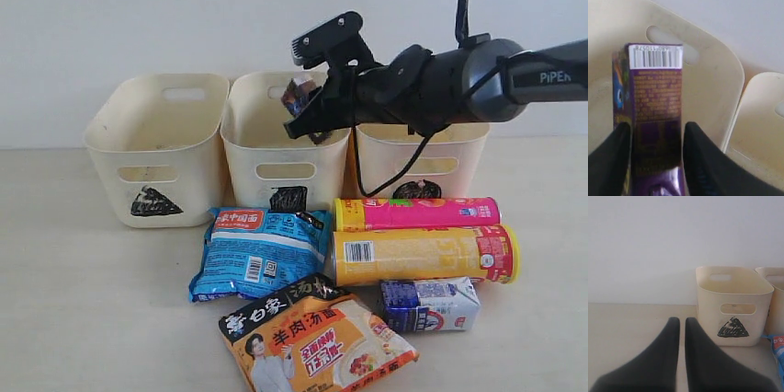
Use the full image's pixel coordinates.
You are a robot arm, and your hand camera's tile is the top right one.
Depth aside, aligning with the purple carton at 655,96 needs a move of 0.001 metres to the left and 0.027 metres up.
